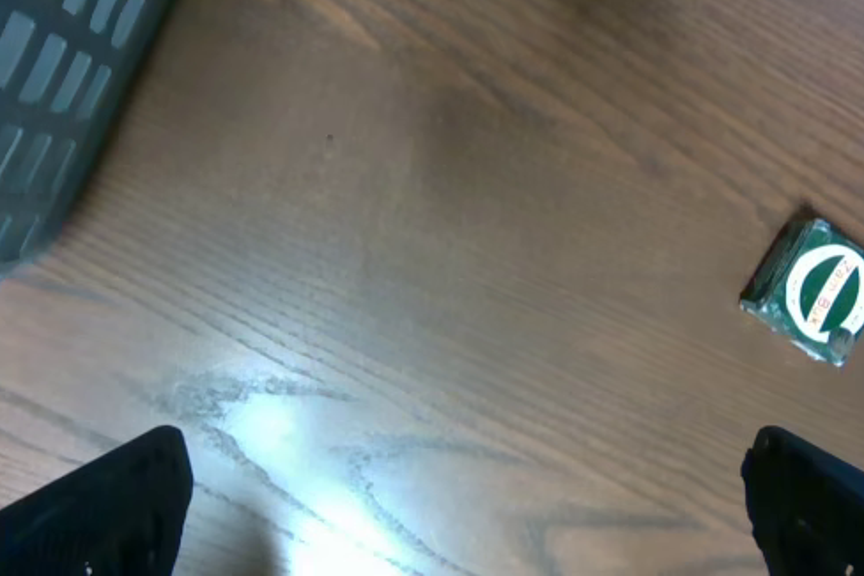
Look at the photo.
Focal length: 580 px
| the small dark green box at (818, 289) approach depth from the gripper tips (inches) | 8.5 |
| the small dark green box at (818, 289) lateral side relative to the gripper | right |
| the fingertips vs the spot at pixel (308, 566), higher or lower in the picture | higher |
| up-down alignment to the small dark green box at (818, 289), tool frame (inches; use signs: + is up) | -3.4 |
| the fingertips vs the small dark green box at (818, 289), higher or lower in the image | lower |
